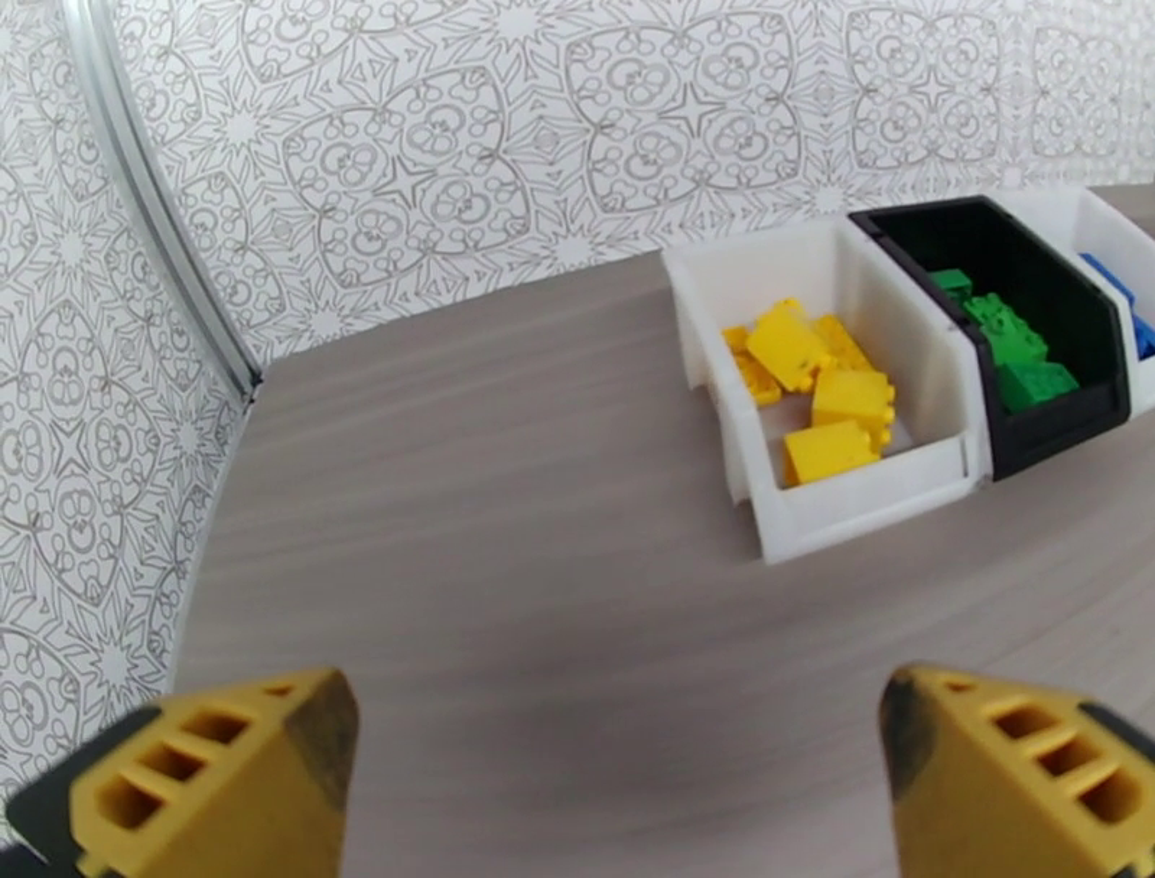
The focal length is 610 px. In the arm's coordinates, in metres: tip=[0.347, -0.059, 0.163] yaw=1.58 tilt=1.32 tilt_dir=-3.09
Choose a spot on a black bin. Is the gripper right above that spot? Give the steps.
Black bin: pixel (1066, 426)
Going straight down, the gripper lands at: (678, 832)
Gap right in the image ≈ 0.221 m
Gap up in the image ≈ 0.139 m
Image right, in the arm's axes = (cos(yaw), sin(yaw)) = (cos(1.58), sin(1.58)) = (-0.009, 1.000)
Image up, in the arm's axes = (-sin(yaw), cos(yaw)) = (-1.000, -0.009)
Move = gap right · image right + gap up · image up = 0.221 · (-0.009, 1.000) + 0.139 · (-1.000, -0.009) = (-0.141, 0.220) m
New position = tip + move = (0.347, -0.059) + (-0.141, 0.220) = (0.206, 0.161) m
Distance to move = √((-0.141)² + 0.220²) = 0.261 m
Lined up (within 0.02 m)? 0.261 ≥ 0.02, so no
